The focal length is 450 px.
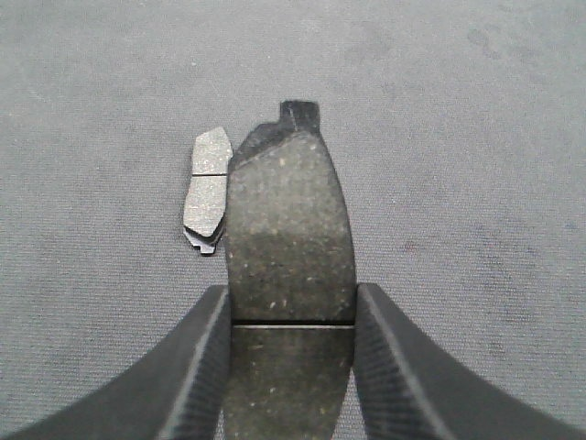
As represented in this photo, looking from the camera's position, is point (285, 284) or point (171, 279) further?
point (171, 279)

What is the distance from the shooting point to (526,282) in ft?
1.01

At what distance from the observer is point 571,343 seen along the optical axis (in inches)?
11.38

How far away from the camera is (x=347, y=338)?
0.12m

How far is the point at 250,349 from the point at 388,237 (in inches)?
8.92

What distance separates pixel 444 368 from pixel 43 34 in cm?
50.5

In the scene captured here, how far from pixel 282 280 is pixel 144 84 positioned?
1.150ft

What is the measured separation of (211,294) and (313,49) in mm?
369

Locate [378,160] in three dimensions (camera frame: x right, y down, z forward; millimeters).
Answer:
(69, -34, 363)

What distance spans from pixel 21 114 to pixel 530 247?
42.3cm

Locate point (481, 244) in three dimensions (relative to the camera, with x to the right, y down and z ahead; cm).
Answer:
(13.4, 2.9, 32.4)

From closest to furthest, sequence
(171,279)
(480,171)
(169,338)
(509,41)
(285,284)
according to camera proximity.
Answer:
(169,338), (285,284), (171,279), (480,171), (509,41)

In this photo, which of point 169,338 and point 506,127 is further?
point 506,127

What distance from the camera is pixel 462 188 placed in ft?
1.14

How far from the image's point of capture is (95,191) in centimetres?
35.1

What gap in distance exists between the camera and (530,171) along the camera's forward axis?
35.6cm

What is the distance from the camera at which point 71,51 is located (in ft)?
1.44

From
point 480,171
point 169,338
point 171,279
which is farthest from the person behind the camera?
point 480,171

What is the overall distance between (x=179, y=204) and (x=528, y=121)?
0.29 m

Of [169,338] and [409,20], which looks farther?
[409,20]

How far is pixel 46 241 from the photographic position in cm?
32.8

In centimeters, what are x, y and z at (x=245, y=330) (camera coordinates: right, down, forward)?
(-1.2, 3.2, 11.4)

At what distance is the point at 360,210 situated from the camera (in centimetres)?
33.9
